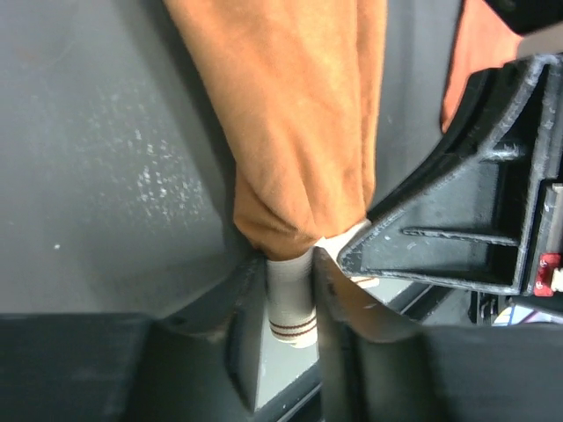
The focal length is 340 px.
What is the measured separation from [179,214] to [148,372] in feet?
0.300

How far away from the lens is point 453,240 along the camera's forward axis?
162 mm

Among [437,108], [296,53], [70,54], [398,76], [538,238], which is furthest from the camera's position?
[437,108]

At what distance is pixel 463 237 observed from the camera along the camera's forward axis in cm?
15.8

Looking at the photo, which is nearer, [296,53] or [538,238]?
[296,53]

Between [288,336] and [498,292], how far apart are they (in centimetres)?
9.7

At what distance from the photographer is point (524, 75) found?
13.3 cm

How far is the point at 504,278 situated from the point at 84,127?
17.7 centimetres

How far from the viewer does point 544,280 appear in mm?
148

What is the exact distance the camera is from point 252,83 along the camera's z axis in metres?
0.112

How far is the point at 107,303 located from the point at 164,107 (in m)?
0.068

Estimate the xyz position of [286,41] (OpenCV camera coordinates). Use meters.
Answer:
(0.000, -0.057, 0.115)

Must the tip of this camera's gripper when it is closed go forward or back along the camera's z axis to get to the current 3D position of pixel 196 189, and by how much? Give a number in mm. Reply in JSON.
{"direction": "back", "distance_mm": 21}

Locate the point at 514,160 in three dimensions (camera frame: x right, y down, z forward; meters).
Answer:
(0.098, -0.022, 0.146)

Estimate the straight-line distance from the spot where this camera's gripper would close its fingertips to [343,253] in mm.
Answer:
29

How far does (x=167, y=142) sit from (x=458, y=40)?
0.237 m

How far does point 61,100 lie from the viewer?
0.095m

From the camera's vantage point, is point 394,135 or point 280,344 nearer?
point 280,344

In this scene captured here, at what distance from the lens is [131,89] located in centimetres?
10.7

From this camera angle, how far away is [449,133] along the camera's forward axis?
17.8cm

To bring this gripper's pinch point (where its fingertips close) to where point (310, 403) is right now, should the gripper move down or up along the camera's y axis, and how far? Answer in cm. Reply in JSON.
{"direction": "down", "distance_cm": 9.8}

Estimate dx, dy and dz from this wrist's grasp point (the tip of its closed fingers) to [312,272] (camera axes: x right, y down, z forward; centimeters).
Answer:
(1.0, 0.6, -1.0)

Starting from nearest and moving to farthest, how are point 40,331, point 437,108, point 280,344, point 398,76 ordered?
point 40,331
point 280,344
point 398,76
point 437,108

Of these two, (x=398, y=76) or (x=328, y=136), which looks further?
(x=398, y=76)

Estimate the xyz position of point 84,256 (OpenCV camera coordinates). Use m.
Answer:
(-0.062, 0.014, 0.105)

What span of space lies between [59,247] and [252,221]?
0.210 feet

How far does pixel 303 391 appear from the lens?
0.675ft
